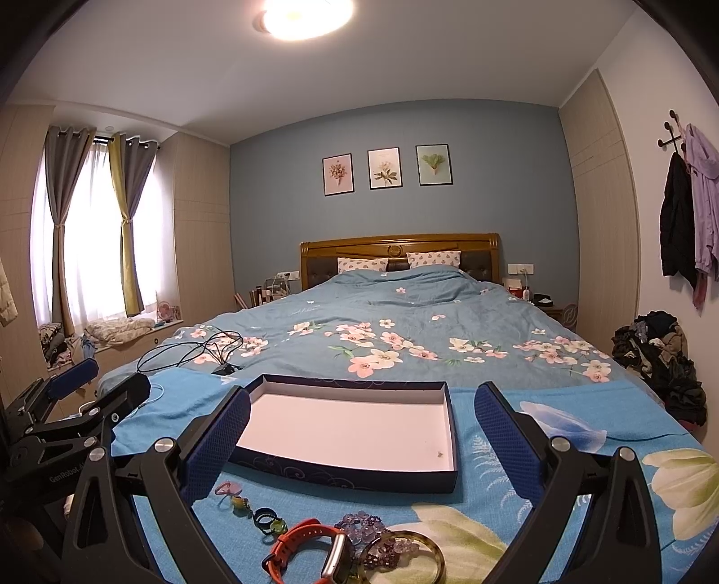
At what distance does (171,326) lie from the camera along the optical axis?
2.08m

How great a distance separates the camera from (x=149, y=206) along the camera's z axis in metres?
2.01

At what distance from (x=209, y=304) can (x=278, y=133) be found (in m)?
1.98

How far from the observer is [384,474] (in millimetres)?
218

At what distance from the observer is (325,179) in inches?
95.71

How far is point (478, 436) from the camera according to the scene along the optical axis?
0.943ft

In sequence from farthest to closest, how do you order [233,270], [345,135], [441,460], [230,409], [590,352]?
1. [233,270]
2. [345,135]
3. [590,352]
4. [441,460]
5. [230,409]

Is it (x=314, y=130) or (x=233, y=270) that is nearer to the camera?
(x=314, y=130)

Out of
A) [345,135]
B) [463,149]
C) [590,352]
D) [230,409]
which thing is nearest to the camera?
[230,409]

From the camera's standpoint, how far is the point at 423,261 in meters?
2.13

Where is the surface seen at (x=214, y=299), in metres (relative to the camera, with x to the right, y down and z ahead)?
(-1.557, -0.125, 2.636)

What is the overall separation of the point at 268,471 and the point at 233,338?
954 millimetres

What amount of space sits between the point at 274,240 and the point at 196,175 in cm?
113.5

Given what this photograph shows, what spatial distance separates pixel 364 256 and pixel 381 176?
2.528ft

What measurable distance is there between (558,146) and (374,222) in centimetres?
200.2

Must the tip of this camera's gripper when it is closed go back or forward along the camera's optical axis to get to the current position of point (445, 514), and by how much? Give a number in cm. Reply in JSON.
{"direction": "forward", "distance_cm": 5.5}

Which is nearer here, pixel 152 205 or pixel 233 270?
pixel 152 205

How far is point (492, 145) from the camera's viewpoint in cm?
195.2

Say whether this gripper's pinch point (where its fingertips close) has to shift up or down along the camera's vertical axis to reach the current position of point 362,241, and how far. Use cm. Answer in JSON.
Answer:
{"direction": "up", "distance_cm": 65.4}

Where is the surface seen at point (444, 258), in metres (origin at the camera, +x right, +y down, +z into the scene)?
(0.655, -0.416, 2.070)

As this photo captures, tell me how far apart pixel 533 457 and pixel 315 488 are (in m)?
0.23

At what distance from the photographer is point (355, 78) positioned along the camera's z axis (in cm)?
167.3

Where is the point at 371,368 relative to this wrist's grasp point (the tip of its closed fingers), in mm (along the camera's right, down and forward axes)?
(24, 100, 516)

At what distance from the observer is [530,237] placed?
204.7cm

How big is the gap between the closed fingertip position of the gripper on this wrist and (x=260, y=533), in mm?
182

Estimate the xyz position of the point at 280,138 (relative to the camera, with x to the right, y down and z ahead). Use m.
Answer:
(-0.867, -1.858, 2.452)

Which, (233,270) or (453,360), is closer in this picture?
(453,360)
